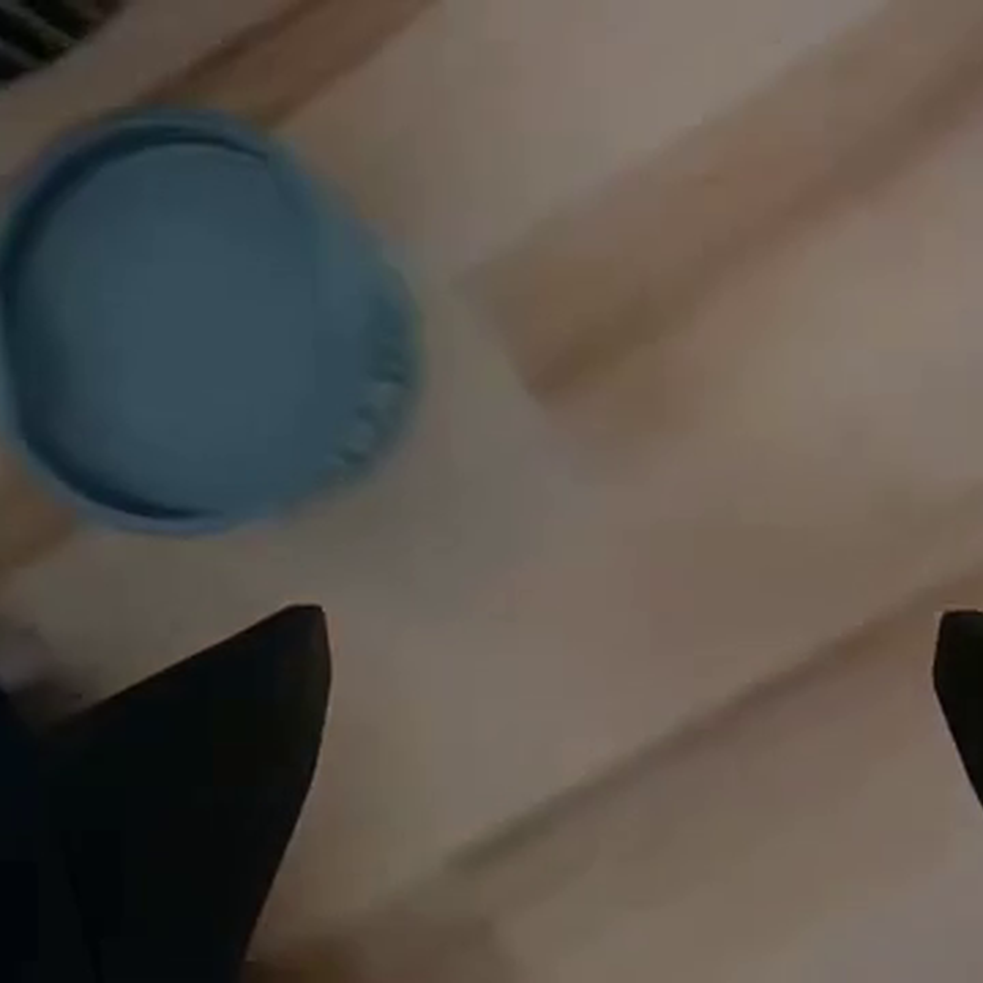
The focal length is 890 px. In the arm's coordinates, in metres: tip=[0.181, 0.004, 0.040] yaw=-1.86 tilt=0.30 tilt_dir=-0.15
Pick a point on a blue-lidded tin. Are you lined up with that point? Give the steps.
Blue-lidded tin: at (195, 323)
Spot straight below the gripper: (637, 583)
Offset right in the image ≈ -0.069 m
Offset up in the image ≈ 0.045 m
Image right, in the arm's axes = (cos(yaw), sin(yaw)) = (cos(-1.86), sin(-1.86)) = (-0.285, -0.958)
Image up, in the arm's axes = (-sin(yaw), cos(yaw)) = (0.958, -0.285)
Move = offset right × image right + offset up × image up = -0.069 × (-0.285, -0.958) + 0.045 × (0.958, -0.285) = (0.063, 0.053) m
Goal = tip + move = (0.181, 0.004) + (0.063, 0.053) = (0.244, 0.057) m
Length of the move = √(0.063² + 0.053²) = 0.082 m
Lined up (within 0.02 m)? 0.082 ≥ 0.02, so no
